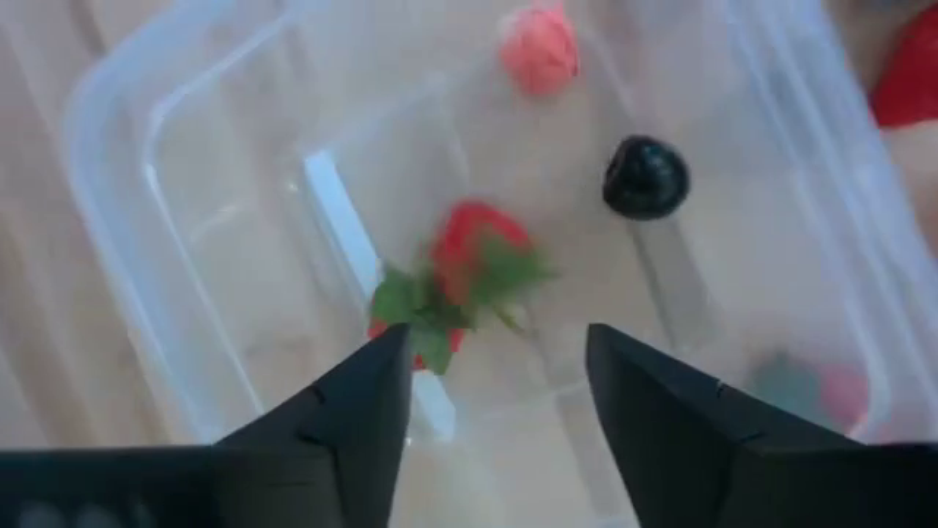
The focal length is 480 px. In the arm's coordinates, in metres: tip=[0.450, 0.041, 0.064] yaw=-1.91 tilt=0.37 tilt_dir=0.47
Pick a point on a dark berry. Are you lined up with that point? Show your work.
Dark berry: pixel (647, 184)
Where the gripper would land: (546, 296)
Error right in the picture ~ 0.032 m
Error up in the picture ~ 0.039 m
Picture right, in the arm's axes = (cos(yaw), sin(yaw)) = (cos(-1.91), sin(-1.91)) = (-0.333, -0.943)
Picture up, in the arm's axes = (-sin(yaw), cos(yaw)) = (0.943, -0.333)
Move = error right * picture right + error up * picture up = 0.032 * (-0.333, -0.943) + 0.039 * (0.943, -0.333) = (0.026, -0.043) m
Target = tip + move = (0.450, 0.041) + (0.026, -0.043) = (0.476, -0.002) m
Length of the move = sqrt(0.026**2 + (-0.043)**2) = 0.050 m
Lined up (within 0.02 m)? 0.050 >= 0.02, so no
